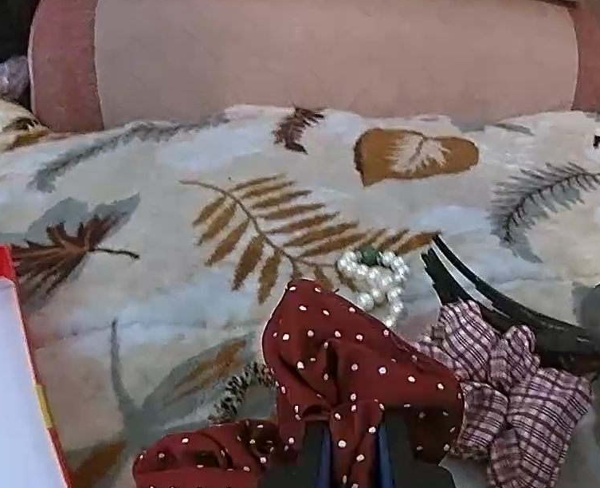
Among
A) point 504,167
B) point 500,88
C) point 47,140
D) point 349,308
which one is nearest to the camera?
point 349,308

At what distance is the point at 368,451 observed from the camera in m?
0.10

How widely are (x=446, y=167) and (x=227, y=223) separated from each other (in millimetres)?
213

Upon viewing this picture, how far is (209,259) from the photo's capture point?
0.975 ft

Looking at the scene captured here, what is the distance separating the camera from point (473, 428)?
176 millimetres

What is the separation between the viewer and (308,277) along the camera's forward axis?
292 millimetres

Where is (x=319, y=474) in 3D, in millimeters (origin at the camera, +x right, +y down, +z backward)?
(3, 46, -91)

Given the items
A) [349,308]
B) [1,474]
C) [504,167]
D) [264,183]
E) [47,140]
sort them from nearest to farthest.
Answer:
[349,308], [1,474], [264,183], [504,167], [47,140]

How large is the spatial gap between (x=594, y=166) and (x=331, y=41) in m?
0.33

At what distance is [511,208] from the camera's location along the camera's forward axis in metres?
0.38

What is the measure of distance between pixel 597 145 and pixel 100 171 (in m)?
0.55

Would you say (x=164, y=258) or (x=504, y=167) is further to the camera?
(x=504, y=167)

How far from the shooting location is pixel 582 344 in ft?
0.71

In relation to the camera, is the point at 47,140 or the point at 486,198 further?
the point at 47,140

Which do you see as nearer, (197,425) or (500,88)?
(197,425)

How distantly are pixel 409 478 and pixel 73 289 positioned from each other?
0.781 ft

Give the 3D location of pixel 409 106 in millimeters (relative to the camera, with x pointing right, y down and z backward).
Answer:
(131, -172, -579)

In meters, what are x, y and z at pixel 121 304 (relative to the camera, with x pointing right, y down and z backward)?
(-0.098, 0.031, -0.255)

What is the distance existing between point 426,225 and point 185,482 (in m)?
0.27

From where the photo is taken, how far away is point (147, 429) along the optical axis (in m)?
0.20

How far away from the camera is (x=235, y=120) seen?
1.701 feet

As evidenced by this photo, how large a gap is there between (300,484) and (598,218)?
1.261 ft

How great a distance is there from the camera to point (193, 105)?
0.54 meters
